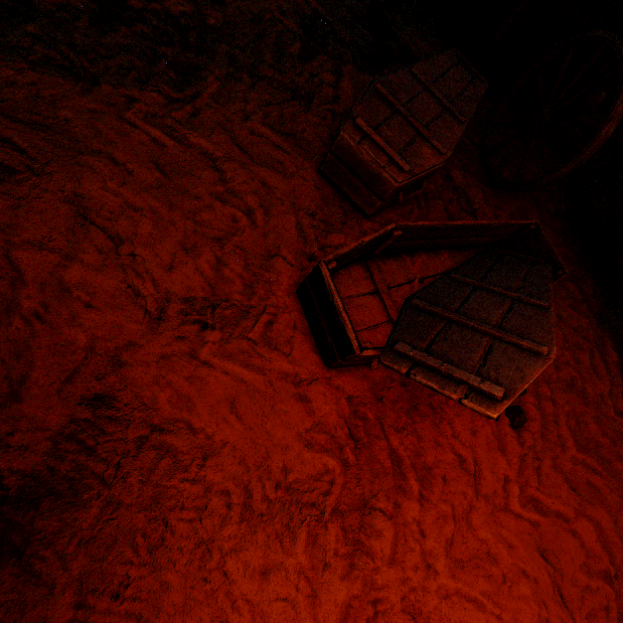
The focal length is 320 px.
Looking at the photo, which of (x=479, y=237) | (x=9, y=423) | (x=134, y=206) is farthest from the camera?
(x=479, y=237)

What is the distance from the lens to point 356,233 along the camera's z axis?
2.13 metres

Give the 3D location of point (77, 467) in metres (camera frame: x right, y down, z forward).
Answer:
(-0.87, 0.58, 1.17)

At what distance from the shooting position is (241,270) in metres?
1.71

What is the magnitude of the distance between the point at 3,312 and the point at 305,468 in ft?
4.64

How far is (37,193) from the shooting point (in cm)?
145

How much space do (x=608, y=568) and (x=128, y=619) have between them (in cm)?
269

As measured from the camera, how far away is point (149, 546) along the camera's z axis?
1.18m

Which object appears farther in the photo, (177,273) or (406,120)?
(406,120)

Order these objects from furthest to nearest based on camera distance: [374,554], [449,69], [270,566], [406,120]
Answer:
1. [449,69]
2. [406,120]
3. [374,554]
4. [270,566]

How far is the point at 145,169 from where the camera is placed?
170 centimetres

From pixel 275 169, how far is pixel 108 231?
107 cm

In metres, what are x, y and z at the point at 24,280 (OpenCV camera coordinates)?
(-1.19, -0.13, 1.32)

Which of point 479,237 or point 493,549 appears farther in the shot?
point 479,237

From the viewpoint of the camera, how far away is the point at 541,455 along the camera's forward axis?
2.09 metres

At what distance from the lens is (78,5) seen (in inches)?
74.2

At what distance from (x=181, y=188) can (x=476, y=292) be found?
1.82m

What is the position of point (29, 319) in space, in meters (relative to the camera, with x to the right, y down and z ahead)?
(-1.13, 0.03, 1.27)

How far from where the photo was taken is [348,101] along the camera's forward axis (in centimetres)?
253

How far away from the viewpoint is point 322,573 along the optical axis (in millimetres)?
1365

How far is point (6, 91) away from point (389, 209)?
224 centimetres

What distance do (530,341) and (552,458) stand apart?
4.09 feet
